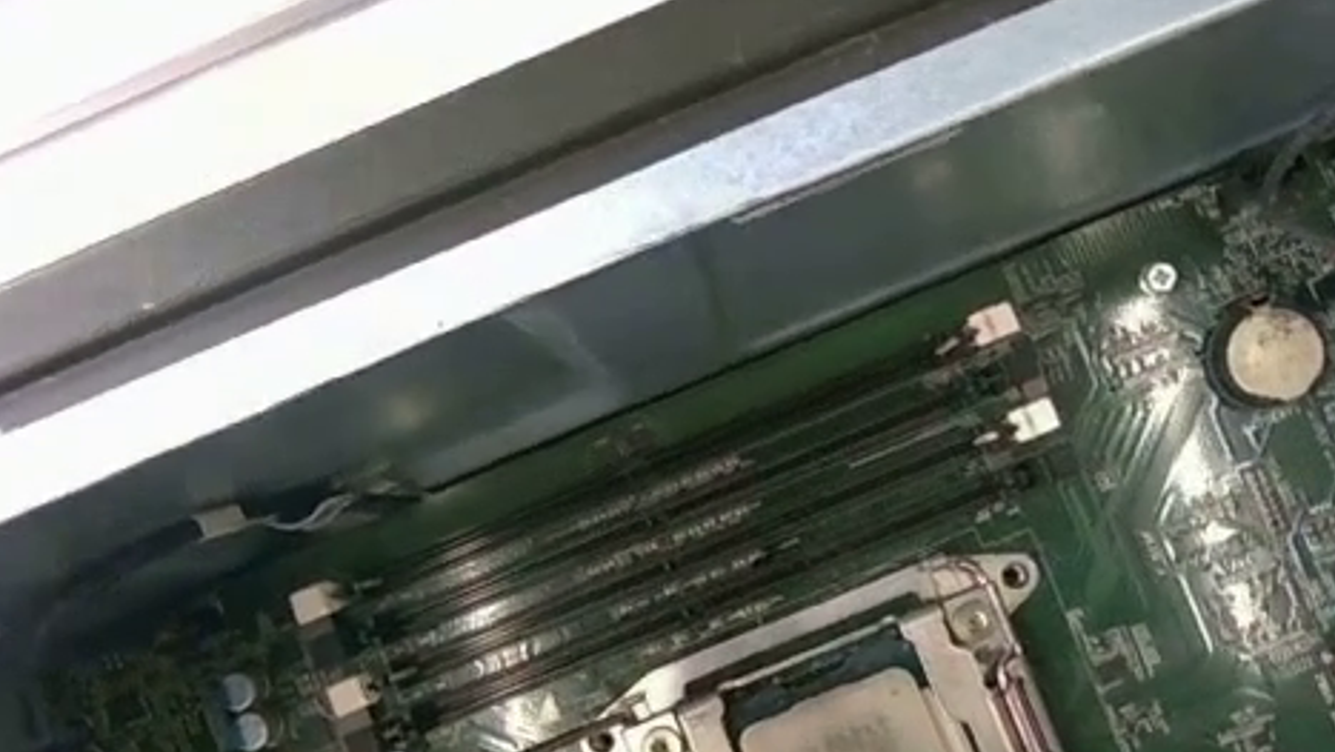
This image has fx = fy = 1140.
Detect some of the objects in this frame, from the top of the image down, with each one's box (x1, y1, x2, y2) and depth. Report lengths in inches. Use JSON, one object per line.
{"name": "black RAM slot", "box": [380, 423, 978, 681], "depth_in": 9.5}
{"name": "black RAM slot", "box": [412, 480, 1006, 729], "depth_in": 9.5}
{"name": "black cable", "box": [29, 486, 420, 666], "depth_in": 8.6}
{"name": "black RAM slot", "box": [392, 503, 835, 686], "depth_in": 9.4}

